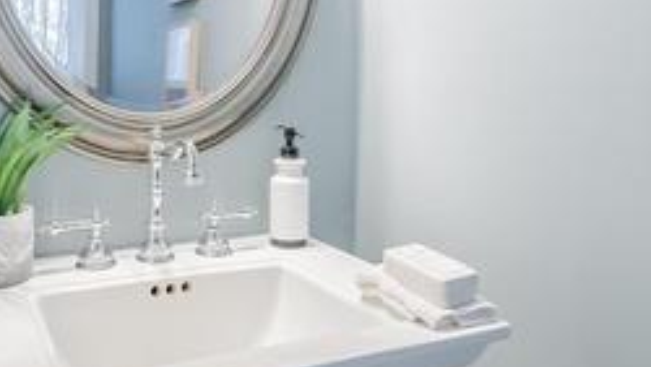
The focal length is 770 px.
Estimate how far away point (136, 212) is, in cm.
131.4
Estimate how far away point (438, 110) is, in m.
1.328
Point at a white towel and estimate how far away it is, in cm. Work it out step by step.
Location: (420, 305)
Endpoints: (358, 285), (493, 318)
Size in pixels = √((493 − 358)² + (318 − 285)²) = 139 px
Real size ≈ 18.6 cm
Depth = focal length × real size ÷ size in pixels = 770 × 18.6 ÷ 139 = 103.0 cm
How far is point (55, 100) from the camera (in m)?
1.245
